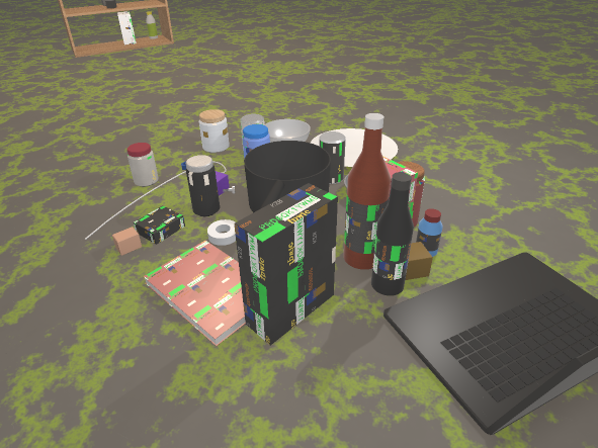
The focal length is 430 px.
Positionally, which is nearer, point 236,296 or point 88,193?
point 236,296

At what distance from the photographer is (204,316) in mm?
734

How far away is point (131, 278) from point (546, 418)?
71.5 centimetres

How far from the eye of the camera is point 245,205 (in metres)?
1.04

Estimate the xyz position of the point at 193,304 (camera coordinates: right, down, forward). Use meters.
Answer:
(-0.184, 0.140, 0.754)

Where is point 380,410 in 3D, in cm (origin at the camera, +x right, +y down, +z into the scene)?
(11.3, 25.7, 61.9)

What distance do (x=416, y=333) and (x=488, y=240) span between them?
1.077 ft

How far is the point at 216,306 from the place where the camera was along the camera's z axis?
75.0 centimetres

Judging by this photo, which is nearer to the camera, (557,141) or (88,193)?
(88,193)

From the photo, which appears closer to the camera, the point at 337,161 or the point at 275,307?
the point at 275,307

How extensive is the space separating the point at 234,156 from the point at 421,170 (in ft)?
1.89

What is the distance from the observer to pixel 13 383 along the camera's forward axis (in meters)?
0.65

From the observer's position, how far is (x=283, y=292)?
2.198 ft

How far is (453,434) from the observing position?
59.3 cm

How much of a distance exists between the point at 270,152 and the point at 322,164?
5.29 inches

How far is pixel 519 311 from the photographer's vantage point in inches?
29.34

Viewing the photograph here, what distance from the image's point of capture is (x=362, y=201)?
0.76 m
